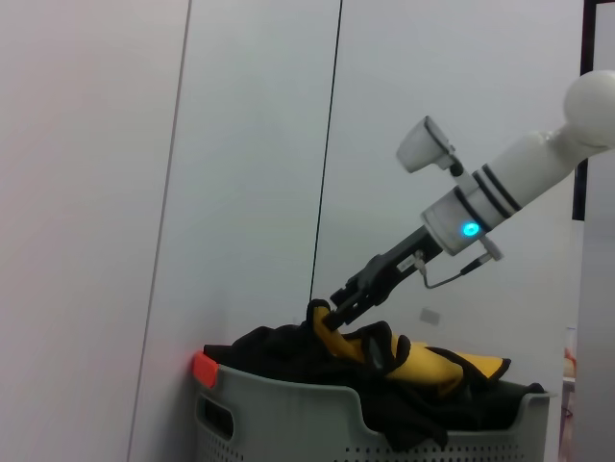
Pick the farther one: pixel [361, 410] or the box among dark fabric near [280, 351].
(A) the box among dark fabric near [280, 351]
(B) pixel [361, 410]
A

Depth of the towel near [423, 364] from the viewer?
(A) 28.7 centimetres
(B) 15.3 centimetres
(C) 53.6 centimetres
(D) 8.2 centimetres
C

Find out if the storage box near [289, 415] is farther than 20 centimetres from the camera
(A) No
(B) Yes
B

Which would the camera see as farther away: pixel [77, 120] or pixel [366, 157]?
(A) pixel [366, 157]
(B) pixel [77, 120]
A

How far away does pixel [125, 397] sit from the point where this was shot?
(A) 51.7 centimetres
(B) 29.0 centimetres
A

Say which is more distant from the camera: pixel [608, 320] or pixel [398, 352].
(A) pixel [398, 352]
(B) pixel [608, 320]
B

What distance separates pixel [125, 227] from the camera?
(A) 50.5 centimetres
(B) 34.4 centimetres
A

